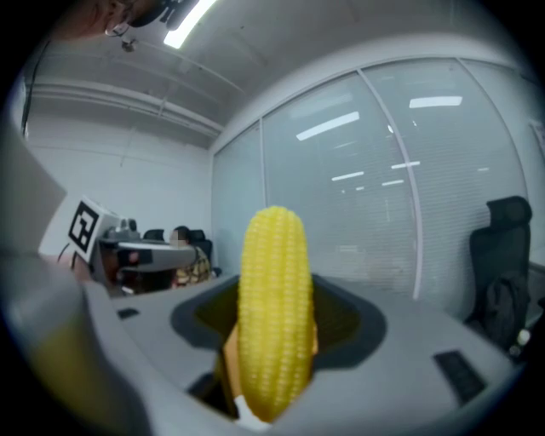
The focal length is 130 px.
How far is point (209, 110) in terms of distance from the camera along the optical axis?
76.67 inches

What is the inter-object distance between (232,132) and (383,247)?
6.936ft

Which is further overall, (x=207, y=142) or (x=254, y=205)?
(x=207, y=142)

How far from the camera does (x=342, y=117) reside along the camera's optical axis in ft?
2.42

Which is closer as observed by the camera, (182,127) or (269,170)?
(269,170)

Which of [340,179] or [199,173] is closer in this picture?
[340,179]

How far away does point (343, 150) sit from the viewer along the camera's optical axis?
0.75m

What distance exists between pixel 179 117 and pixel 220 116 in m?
0.85

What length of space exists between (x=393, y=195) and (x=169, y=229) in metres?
2.34

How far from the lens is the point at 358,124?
675 mm

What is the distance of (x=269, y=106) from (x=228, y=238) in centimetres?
164.7

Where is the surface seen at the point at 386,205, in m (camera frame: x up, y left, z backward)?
(0.054, -0.634, -0.595)

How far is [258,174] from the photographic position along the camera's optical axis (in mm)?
1248

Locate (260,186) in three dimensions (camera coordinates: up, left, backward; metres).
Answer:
(0.276, 0.142, -1.228)

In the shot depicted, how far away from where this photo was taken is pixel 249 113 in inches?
55.56

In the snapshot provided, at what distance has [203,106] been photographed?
186.8cm

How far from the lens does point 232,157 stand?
1.56m
